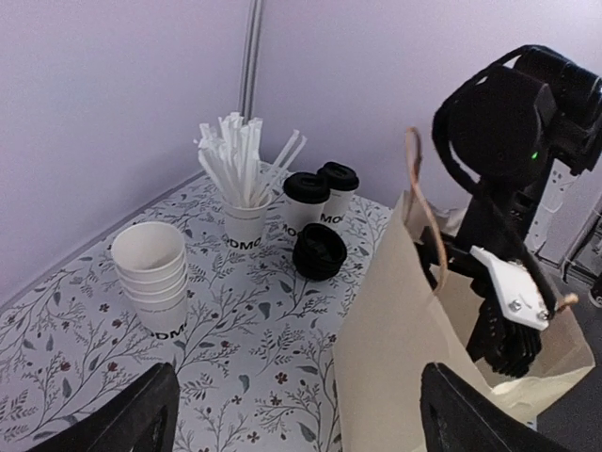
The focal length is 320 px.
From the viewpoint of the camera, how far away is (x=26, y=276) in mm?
422

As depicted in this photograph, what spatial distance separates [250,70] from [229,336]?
0.71m

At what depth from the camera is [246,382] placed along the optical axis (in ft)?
1.25

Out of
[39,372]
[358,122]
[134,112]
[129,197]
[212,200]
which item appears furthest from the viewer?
[358,122]

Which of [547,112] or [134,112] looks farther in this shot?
[134,112]

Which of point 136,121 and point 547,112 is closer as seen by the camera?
point 547,112

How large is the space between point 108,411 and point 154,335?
0.40m

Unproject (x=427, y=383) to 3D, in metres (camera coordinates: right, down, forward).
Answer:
(0.042, 0.052, 0.089)

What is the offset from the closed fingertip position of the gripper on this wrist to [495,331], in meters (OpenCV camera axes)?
(0.117, 0.014, 0.065)

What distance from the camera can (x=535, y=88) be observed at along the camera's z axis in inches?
5.28

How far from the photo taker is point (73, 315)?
0.40m

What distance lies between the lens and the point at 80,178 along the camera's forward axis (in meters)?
0.49

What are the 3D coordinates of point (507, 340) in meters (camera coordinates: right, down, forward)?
(0.120, 0.068, 0.149)

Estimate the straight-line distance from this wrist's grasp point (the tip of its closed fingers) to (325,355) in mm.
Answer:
371

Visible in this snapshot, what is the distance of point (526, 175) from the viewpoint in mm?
152

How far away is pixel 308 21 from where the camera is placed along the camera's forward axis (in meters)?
0.71

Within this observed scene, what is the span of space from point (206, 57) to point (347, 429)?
2.533 ft

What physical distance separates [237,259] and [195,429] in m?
0.31

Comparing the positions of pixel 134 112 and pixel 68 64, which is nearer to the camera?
pixel 68 64

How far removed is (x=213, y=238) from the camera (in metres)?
0.60

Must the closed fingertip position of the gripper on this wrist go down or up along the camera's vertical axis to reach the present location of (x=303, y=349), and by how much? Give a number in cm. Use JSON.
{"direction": "down", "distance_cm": 13.3}

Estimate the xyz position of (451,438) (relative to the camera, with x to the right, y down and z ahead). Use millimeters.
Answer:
(45, 63, 71)

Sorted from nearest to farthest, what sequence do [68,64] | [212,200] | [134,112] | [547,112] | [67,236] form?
[547,112] < [68,64] < [67,236] < [134,112] < [212,200]

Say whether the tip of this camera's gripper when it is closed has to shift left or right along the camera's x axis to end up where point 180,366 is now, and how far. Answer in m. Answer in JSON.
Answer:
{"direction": "left", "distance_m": 0.159}

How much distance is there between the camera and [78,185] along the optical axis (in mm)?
487

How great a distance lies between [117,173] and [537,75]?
0.67 m

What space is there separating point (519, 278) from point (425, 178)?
0.65 m
